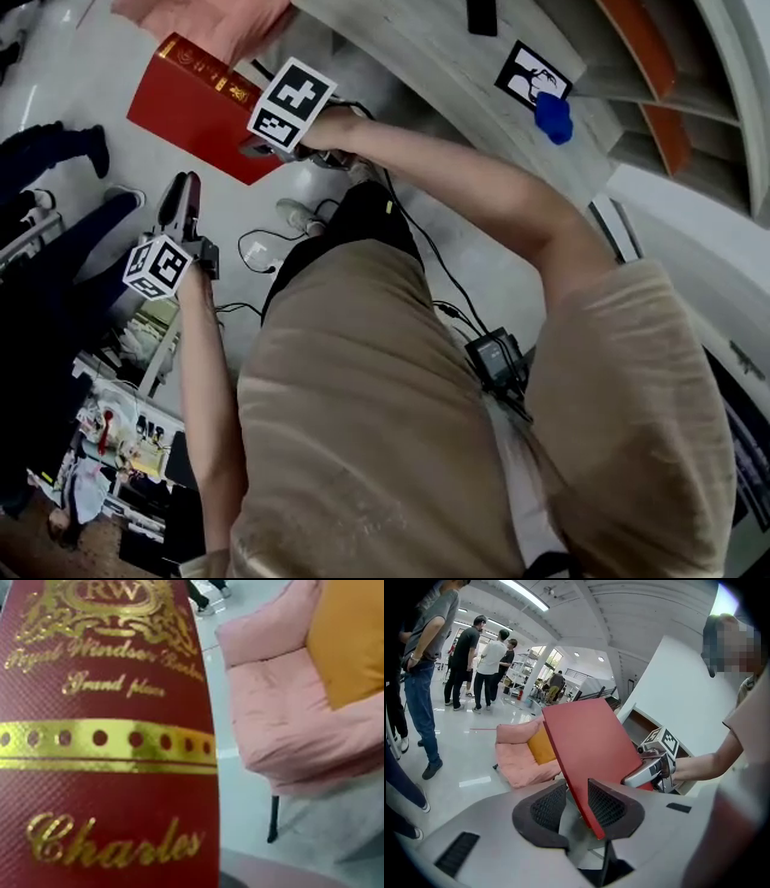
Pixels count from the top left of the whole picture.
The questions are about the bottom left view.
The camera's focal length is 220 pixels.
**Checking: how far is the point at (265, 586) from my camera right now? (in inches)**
82.0 in

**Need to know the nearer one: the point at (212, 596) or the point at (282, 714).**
the point at (282, 714)

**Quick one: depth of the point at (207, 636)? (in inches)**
79.0 in

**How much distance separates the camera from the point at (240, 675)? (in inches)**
34.7 in

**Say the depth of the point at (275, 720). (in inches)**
29.7 in

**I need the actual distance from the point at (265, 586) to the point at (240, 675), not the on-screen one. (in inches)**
71.2 in

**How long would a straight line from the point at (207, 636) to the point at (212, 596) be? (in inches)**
30.1 in

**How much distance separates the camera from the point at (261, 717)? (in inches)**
30.5 in

